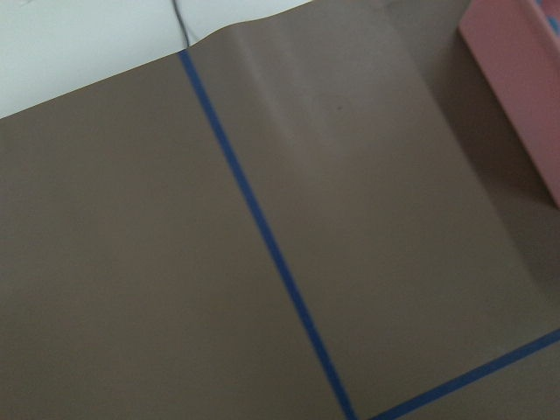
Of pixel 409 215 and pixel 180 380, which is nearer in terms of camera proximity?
pixel 180 380

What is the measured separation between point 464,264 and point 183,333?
27.0 centimetres

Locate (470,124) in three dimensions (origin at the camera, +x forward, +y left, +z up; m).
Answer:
(0.404, -0.189, 0.087)

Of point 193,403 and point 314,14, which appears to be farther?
point 314,14

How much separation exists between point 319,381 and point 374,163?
0.210 metres

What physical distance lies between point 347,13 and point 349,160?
0.506 feet

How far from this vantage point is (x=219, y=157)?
39.1 cm

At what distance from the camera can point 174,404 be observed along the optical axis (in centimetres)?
36.1

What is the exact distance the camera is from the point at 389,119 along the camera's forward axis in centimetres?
40.2

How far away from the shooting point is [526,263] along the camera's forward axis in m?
0.388

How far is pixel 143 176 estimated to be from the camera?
38.6 cm

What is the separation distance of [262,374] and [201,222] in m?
0.149

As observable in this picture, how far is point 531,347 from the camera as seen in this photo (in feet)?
1.240

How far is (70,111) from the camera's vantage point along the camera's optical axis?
391 millimetres

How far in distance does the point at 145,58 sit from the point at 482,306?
0.410 m

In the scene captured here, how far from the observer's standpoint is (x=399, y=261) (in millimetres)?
385

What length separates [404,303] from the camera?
38.0 centimetres

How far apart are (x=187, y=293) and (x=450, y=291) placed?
0.245 metres

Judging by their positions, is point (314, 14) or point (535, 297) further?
point (314, 14)

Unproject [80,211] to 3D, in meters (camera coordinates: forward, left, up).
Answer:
(0.380, 0.187, 0.001)

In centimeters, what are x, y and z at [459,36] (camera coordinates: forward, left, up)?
(41.6, -18.4, 18.0)
